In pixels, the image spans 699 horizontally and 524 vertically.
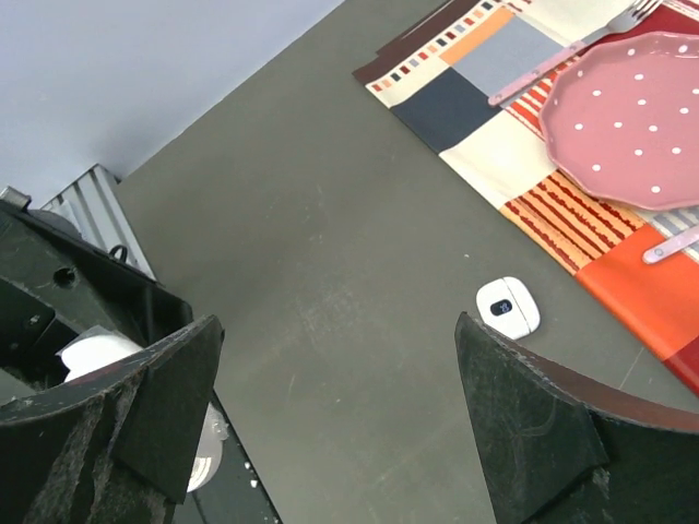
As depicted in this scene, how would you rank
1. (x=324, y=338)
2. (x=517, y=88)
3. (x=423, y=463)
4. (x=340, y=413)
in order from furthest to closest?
(x=517, y=88) > (x=324, y=338) > (x=340, y=413) > (x=423, y=463)

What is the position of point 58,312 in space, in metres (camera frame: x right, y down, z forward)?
(-0.117, 0.019, 0.170)

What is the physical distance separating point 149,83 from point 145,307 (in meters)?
0.497

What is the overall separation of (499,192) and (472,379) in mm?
330

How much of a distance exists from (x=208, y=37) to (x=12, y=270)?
1.727 feet

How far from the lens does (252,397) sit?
16.81 inches

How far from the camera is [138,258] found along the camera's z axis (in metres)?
0.537

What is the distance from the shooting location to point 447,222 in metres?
0.436

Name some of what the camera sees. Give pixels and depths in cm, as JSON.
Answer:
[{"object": "fork", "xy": [568, 49], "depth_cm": 45.8}]

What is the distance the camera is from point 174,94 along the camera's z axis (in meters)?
0.615

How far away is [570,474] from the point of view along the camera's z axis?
7.5 cm

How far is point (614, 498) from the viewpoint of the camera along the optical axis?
0.064 meters

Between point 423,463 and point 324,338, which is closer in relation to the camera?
point 423,463

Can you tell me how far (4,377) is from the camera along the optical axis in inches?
6.56

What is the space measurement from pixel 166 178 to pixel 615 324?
546mm

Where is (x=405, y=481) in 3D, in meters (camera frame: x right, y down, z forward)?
(0.048, 0.184, 0.361)

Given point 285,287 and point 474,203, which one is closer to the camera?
point 474,203

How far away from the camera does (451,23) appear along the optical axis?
52.9 cm
